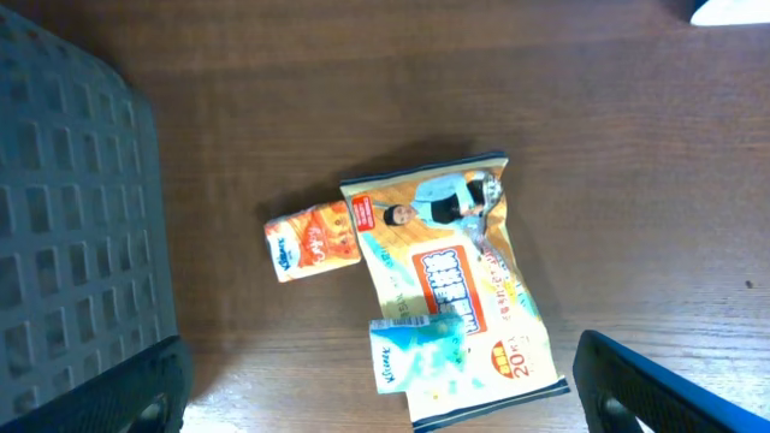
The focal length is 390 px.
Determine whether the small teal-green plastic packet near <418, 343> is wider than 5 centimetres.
yep
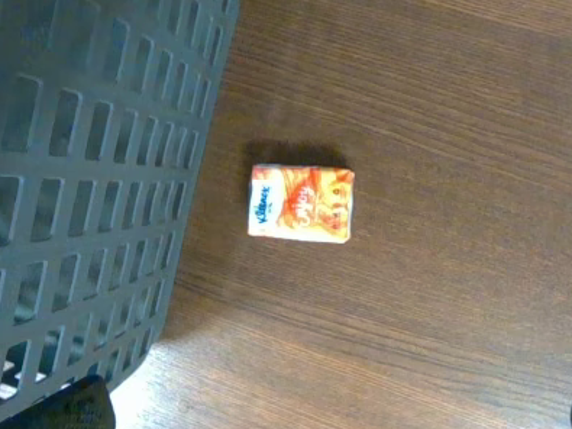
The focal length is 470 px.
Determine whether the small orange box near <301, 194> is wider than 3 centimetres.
yep
